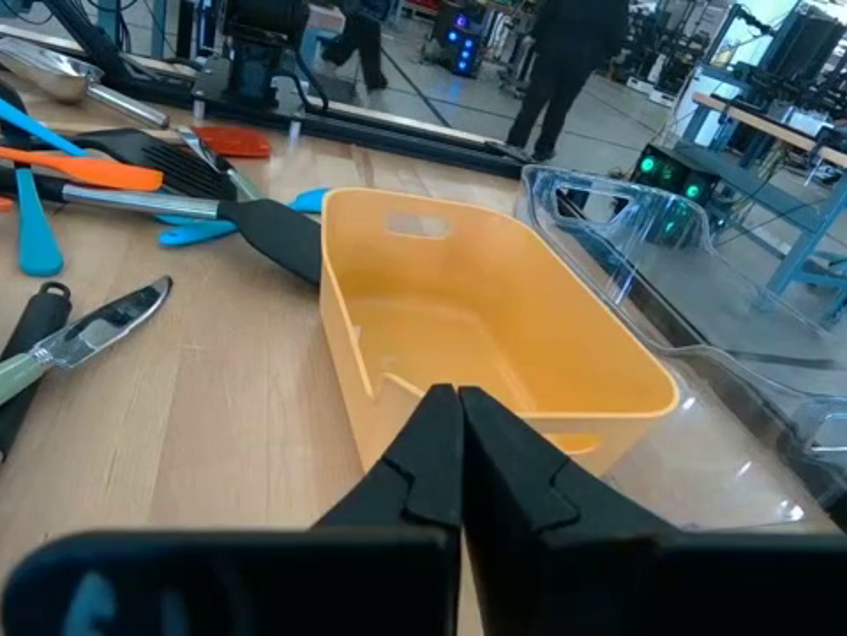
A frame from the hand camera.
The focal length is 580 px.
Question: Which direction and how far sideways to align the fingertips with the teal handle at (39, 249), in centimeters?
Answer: Left 22.8 cm.

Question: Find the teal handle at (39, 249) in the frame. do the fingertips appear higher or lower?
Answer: Lower.

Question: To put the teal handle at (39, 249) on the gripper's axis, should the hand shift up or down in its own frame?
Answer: Down.

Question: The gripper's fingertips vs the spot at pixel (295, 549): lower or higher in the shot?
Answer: Higher.

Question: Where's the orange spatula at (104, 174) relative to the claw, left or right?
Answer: Left.

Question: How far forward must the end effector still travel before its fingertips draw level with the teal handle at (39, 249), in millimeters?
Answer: 233 mm.

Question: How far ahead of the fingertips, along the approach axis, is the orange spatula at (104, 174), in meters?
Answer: 0.308 m.

